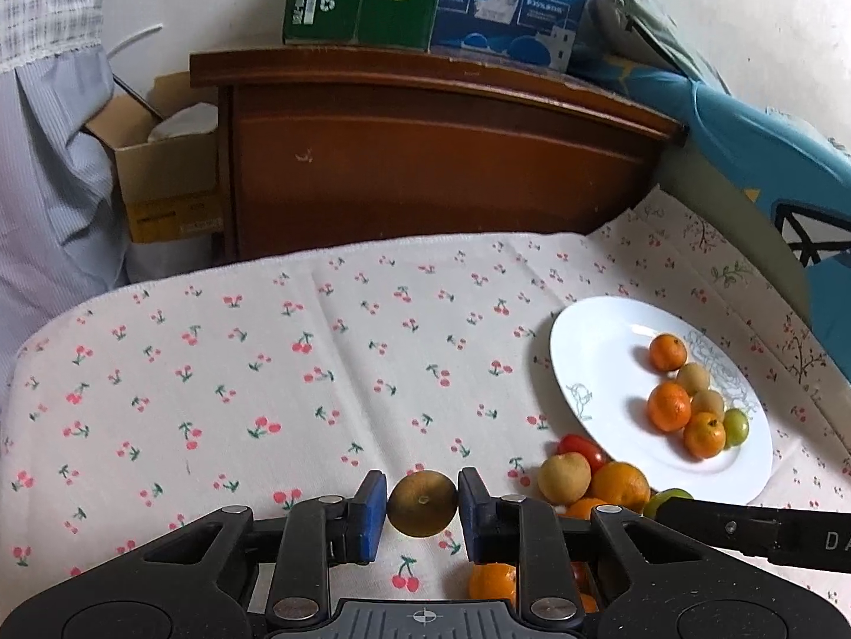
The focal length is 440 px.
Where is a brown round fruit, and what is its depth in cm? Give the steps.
Pixel: (423, 505)
Endpoints: (407, 536), (439, 472)
Apparent span = √((439 - 407)² + (536 - 472)²) = 72 px
True span ≈ 2.4 cm
Distance from the camera = focal length × true span / apparent span = 440 × 2.4 / 72 = 14.7 cm
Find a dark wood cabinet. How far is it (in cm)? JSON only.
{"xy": [425, 161], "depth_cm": 36.1}
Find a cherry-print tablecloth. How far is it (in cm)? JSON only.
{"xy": [307, 380], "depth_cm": 25.2}
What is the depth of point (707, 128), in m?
0.344
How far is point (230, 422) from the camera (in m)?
0.222
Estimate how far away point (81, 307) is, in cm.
24.8
